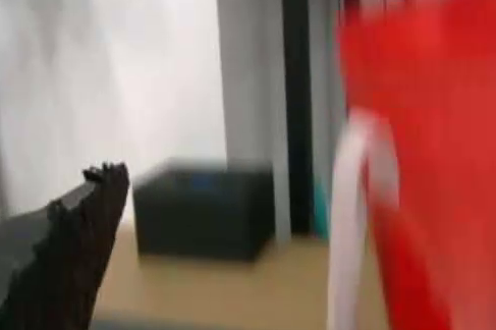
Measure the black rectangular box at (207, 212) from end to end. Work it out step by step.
Physical span ≈ 22.5 cm
Opposite edges: (135, 208), (274, 216)
Span in pixels = sqrt((274 - 135)^2 + (216 - 208)^2) = 139 px
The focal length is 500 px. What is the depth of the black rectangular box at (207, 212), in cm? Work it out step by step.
Depth = focal length * physical span / span in pixels = 500 * 22.5 / 139 = 80.9 cm
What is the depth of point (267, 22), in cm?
99.9
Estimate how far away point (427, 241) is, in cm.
19.5
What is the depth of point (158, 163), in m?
0.928
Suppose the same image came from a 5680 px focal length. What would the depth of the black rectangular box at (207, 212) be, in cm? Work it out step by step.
Depth = focal length * physical span / span in pixels = 5680 * 22.5 / 139 = 919.4 cm
